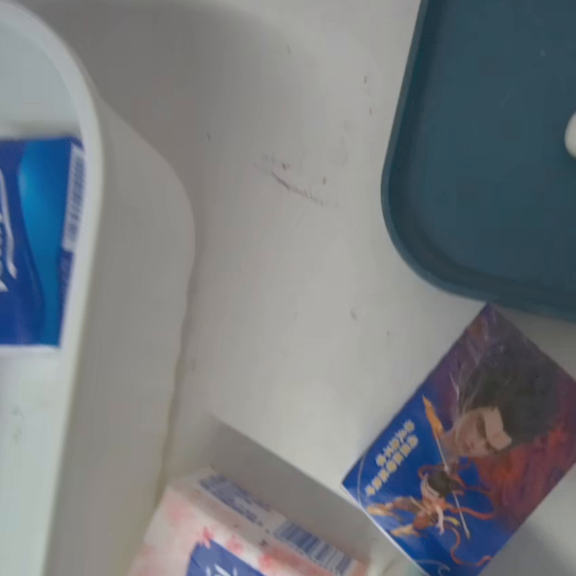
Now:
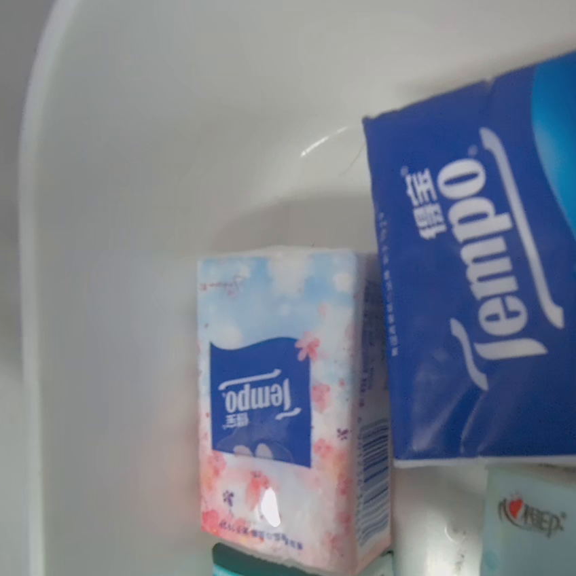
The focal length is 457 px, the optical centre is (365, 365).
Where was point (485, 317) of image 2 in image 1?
out of view
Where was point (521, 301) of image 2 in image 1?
[0, 261]
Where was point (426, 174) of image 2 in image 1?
out of view
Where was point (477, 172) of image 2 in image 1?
out of view
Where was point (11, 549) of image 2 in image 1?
out of view
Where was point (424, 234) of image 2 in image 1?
out of view
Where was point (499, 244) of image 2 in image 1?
out of view
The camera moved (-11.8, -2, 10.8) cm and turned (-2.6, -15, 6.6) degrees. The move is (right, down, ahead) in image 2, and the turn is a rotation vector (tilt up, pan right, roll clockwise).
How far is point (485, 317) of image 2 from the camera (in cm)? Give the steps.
In image 1: out of view, so can't triangulate
Depth by eye ≈ 8.8 cm
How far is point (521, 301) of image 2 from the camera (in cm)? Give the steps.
In image 1: (0, 261)
Lens distortion: small, but non-square pixels can throw off triangulation
Depth by eye ≈ 8.5 cm
